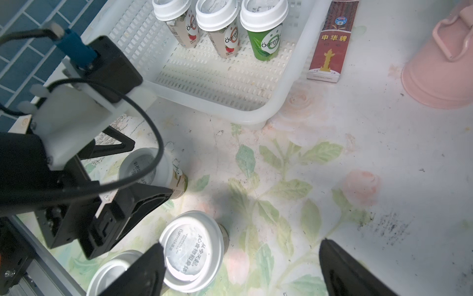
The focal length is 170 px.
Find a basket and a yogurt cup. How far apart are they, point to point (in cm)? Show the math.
Basket: pixel (239, 87), depth ≈ 30.9 cm
Yogurt cup: pixel (217, 12), depth ≈ 25.9 cm
Offset across the image ≈ 9.7 cm
Depth offset = 30.9 - 25.9 = 5.0 cm
Distance = √(offset across the image² + depth offset²) = √(9.7² + 5.0²) = 10.9 cm
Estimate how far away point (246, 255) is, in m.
0.225
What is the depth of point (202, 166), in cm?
28.0
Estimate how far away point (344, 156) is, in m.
0.236
